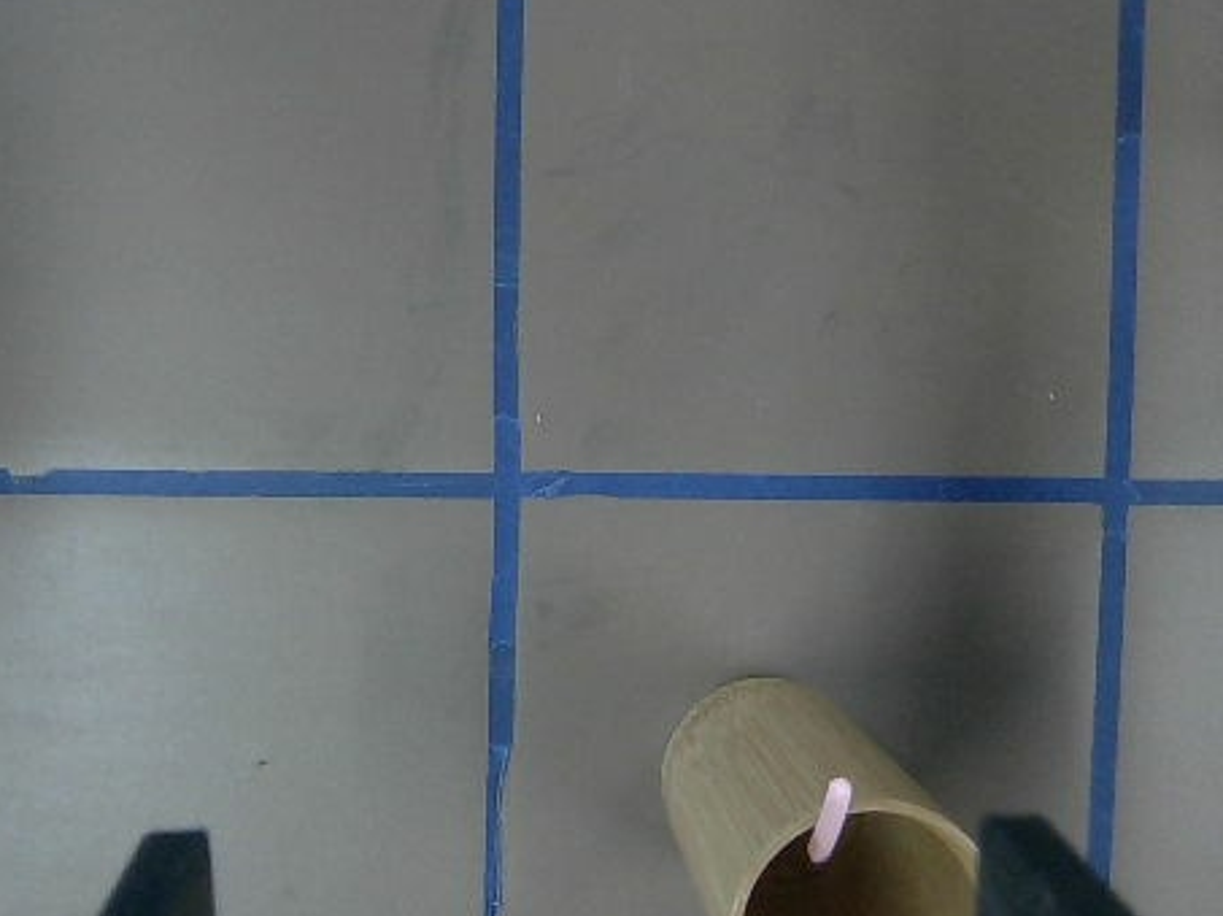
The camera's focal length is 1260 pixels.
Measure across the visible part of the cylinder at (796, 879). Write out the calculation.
Physical size ≈ 7.6 cm
Edges: (709, 914), (947, 819)
Size in pixels = √((947 − 709)² + (914 − 819)²) = 256 px
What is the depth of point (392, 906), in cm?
49.5
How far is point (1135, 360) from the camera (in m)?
0.487
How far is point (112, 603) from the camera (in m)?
0.487
